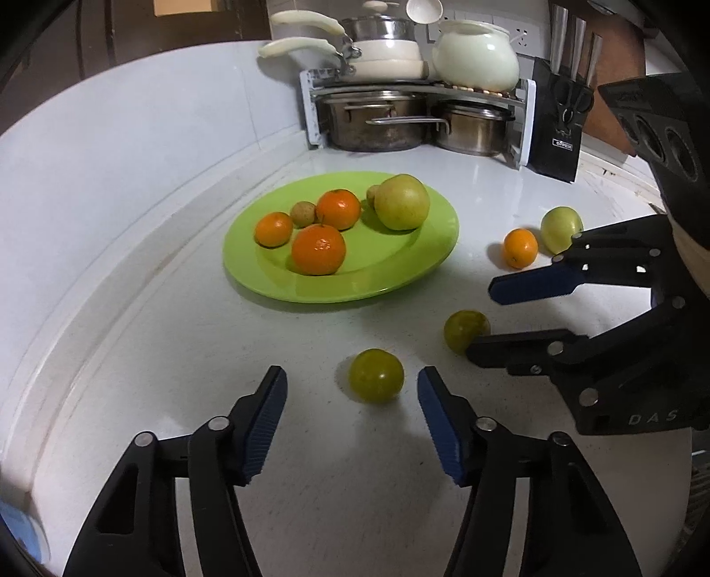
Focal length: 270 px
- Where in the image do you see a green plate, and how far from the camera (in millimetres)?
- (425, 266), 188 millimetres
- the depth at the surface at (489, 423)?
- 70 millimetres
- At which pixel can you see the pot rack, and how far away, in millimetres?
- (414, 89), 332 millimetres
- Depth estimate for the white worktop at (132, 337), please.
- 190 millimetres
- Locate a small green fruit and estimate the distance from the camera (millimetres).
- (376, 375), 129 millimetres
